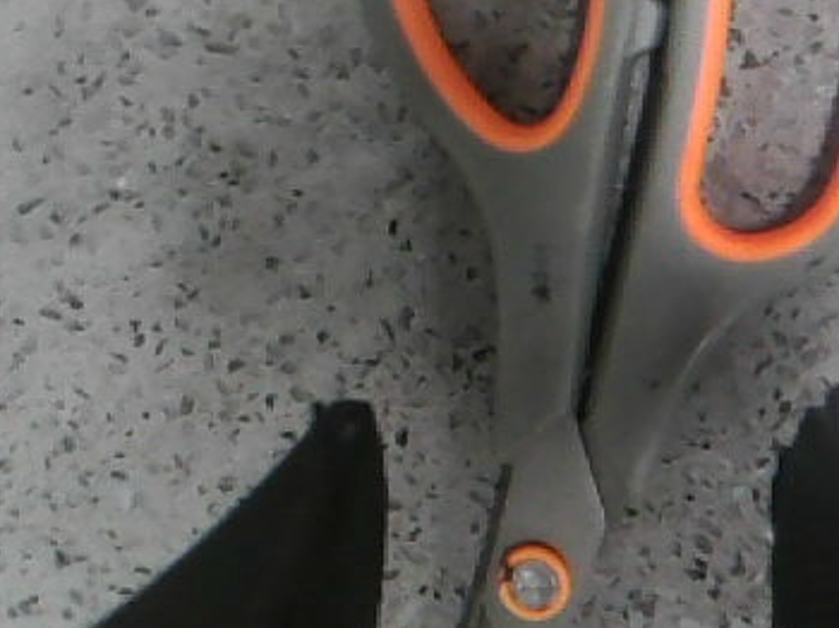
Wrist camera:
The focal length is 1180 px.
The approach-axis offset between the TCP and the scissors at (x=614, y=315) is 0.047 metres.
